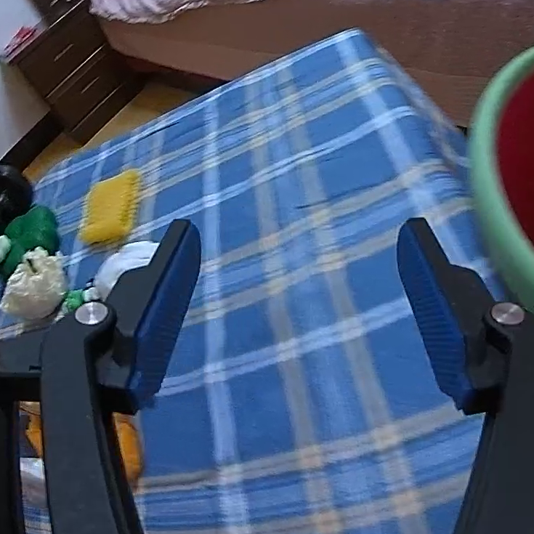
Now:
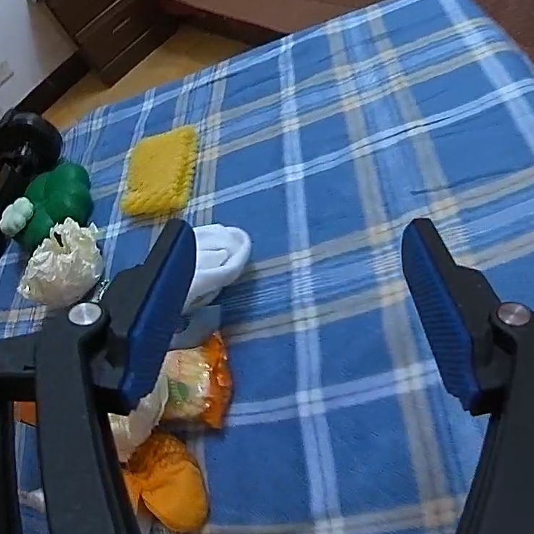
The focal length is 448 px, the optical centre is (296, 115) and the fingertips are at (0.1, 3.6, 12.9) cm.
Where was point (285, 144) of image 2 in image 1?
[205, 179]
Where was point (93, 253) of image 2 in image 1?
[58, 275]
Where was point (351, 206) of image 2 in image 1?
[251, 222]
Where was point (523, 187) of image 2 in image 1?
[385, 196]
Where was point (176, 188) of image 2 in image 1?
[122, 219]
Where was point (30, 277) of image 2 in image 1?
[8, 294]
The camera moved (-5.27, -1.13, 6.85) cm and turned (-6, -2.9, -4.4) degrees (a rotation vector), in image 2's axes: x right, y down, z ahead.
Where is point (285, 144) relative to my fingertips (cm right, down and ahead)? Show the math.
Same point in image 1: (205, 179)
Lens distortion: small
Without the rotation = (205, 179) rotated by (6, 2.9, 4.4) degrees = (226, 125)
Parallax in x = 226 - 285 = -59 px
Pixels from centre = 226 - 296 = -70 px
Depth = (focal length * move right - pixels from centre * move ahead) / parallax = (448 * (-5.27) - (-70) * 6.85) / (-59) = (-2360.96 - (-479.5)) / (-59) = -1881.46 / (-59) = 31.9 cm
Right of the camera = (x - centre x) * depth / focal length = (285 - 296) * 31.9 / 448 = -0.8 cm
Down from the camera = (y - centre y) * depth / focal length = (144 - 115) * 31.9 / 448 = 2.1 cm
From the fingertips = (right, down, depth) - fingertips = (-0.8, 2.1, 31.9) - (0.1, 3.6, 12.9) = (-0.9, -1.5, 19.0) cm
Between the fingers? no
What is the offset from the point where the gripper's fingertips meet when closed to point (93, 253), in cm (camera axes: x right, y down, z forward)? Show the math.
Same point in image 1: (58, 275)
Lens distortion: too large to triangulate
Depth by eye ~ 28.2 cm
Right of the camera ~ -14.4 cm
Down from the camera ~ 9.8 cm
From the fingertips = (right, down, depth) - fingertips = (-14.4, 9.8, 28.2) - (0.1, 3.6, 12.9) = (-14.5, 6.2, 15.3) cm
Between the fingers? no
